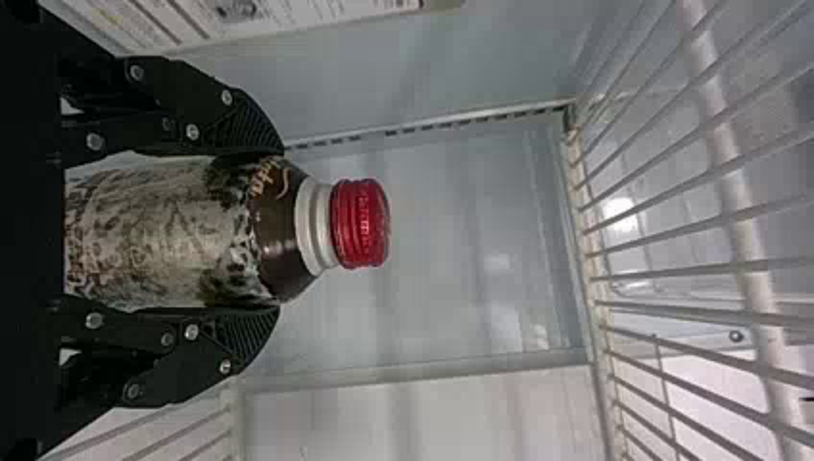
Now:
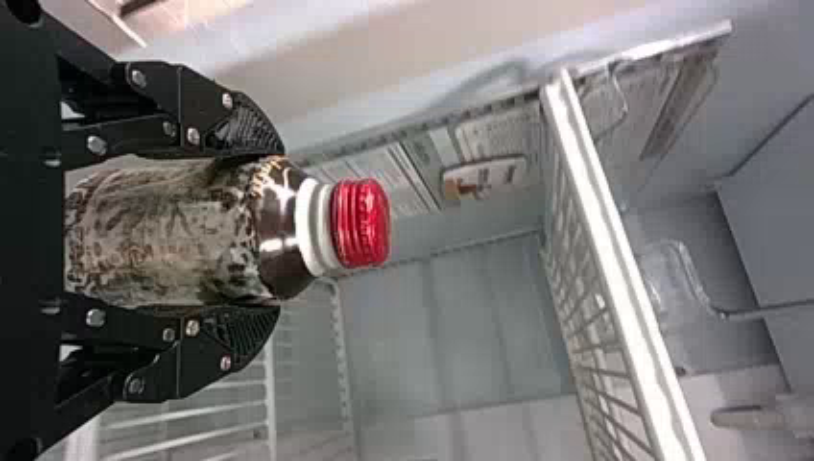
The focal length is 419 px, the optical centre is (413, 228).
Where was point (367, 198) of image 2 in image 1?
moved
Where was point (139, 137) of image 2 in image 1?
on the gripper
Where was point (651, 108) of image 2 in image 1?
out of view
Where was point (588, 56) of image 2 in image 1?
out of view
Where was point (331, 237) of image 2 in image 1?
moved
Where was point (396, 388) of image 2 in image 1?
[312, 336]
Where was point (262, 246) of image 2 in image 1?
moved
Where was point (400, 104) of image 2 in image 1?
out of view
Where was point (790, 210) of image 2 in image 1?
out of view
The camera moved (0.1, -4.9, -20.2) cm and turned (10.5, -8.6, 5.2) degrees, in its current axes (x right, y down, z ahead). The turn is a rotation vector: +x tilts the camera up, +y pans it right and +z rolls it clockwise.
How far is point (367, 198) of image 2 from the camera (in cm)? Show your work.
Same point in image 1: it moved, so can't triangulate
Depth by eye ≈ 13.8 cm
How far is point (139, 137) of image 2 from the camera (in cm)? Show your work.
Same point in image 1: it moves with the camera, so can't triangulate
Depth by eye ≈ 10.9 cm
